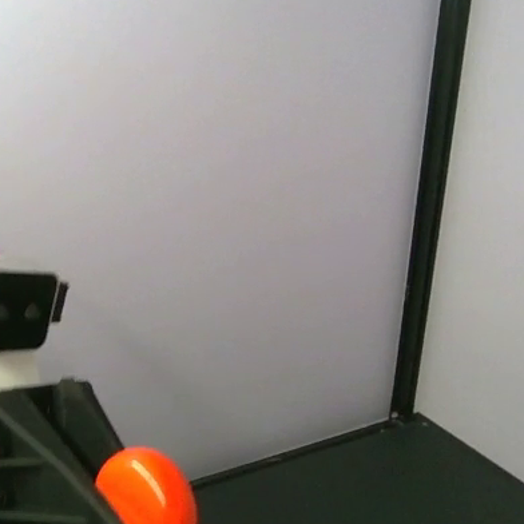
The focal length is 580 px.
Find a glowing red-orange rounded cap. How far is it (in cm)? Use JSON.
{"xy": [142, 480], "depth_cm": 21.5}
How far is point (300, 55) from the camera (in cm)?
75.2
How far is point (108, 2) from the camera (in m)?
0.639
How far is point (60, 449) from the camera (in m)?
0.237
